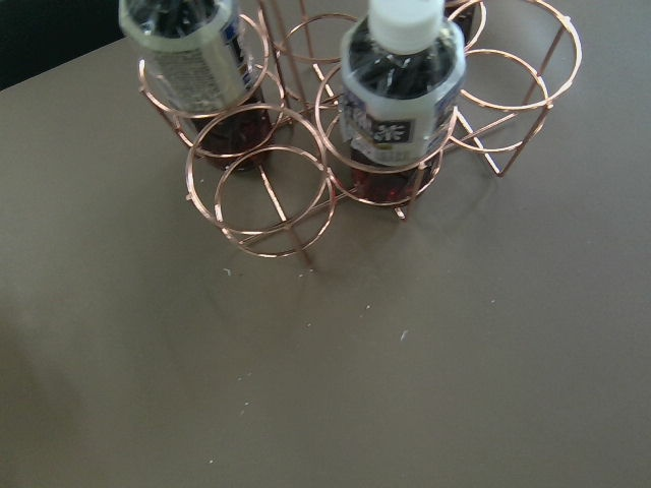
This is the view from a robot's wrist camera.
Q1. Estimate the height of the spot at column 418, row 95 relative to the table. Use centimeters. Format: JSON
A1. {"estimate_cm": 17.6}

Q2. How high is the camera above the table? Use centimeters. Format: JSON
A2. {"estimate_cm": 37.5}

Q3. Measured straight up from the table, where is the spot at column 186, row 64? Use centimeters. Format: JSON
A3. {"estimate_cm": 15.8}

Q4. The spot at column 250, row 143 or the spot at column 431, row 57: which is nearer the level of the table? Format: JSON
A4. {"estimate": "spot at column 250, row 143"}

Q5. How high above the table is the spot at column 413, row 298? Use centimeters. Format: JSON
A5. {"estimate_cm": 0.0}

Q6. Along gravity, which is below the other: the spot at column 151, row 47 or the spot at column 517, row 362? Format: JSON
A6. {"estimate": "spot at column 517, row 362"}

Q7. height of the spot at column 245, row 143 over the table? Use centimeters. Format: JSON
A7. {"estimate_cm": 5.5}

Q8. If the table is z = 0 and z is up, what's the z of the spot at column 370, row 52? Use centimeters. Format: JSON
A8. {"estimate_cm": 18.4}

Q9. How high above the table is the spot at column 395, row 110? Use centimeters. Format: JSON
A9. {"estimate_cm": 16.9}

